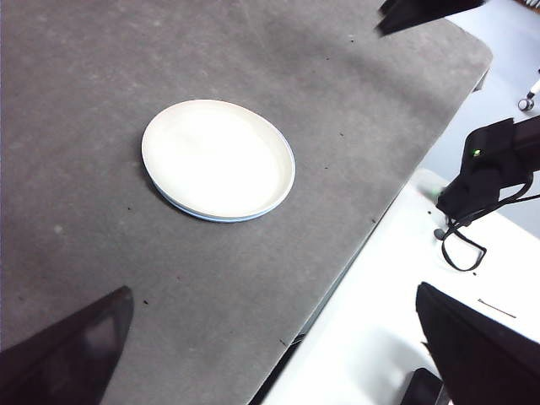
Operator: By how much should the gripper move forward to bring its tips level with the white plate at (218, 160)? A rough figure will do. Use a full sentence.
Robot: The forward offset of the white plate from the gripper's fingertips along the gripper's axis is 42 cm.
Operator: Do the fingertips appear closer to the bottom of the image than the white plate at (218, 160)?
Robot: Yes.
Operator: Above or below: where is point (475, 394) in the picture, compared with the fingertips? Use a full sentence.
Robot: Point (475, 394) appears below the fingertips in the picture.
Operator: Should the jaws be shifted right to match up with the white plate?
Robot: no
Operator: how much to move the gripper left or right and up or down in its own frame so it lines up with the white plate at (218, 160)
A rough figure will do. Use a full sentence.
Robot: The in-plane displacement from the gripper axis to the white plate at (218, 160) amounts to 8 cm to the left and 6 cm down.
